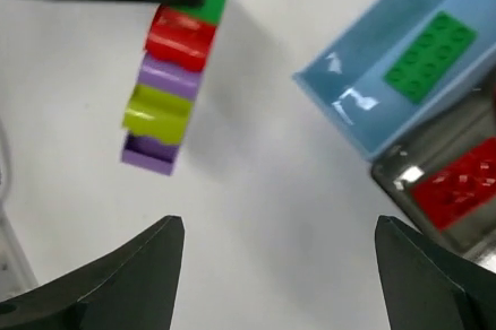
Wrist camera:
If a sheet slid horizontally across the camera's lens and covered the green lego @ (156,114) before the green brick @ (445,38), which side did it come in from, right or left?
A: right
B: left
B
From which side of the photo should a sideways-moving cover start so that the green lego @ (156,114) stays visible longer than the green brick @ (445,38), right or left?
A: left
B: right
B
